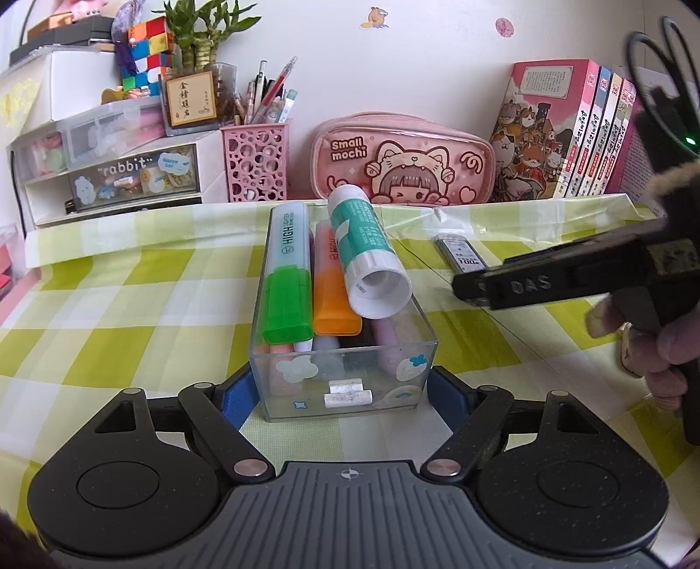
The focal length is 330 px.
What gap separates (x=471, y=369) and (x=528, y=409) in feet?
0.297

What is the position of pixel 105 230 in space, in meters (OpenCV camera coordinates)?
(-0.215, -0.057, 0.226)

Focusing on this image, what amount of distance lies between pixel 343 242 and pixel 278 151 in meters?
0.226

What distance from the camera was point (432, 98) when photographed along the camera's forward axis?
37.3 cm

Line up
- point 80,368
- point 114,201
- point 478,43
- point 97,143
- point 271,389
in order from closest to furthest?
point 271,389, point 80,368, point 97,143, point 114,201, point 478,43

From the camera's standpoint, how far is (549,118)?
0.283m

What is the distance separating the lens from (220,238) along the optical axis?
27.9 centimetres

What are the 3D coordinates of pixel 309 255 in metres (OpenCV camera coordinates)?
(-0.022, -0.022, 0.181)

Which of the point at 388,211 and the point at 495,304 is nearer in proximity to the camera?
the point at 495,304

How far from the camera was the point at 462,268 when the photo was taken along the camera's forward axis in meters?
0.251

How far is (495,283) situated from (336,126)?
0.798 feet

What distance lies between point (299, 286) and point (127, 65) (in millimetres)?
343

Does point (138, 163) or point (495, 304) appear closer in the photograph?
point (495, 304)

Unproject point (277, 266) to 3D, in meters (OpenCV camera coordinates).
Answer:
(-0.038, -0.015, 0.170)

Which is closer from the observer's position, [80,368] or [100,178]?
[80,368]

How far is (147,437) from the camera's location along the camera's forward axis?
0.063 metres

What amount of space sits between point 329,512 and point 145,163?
298mm

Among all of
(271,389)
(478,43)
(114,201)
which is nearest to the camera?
(271,389)

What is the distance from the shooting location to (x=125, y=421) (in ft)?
0.243

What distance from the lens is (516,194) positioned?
352 mm

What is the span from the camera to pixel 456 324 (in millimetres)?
203

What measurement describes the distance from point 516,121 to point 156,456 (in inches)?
18.57

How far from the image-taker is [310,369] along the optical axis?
0.400ft
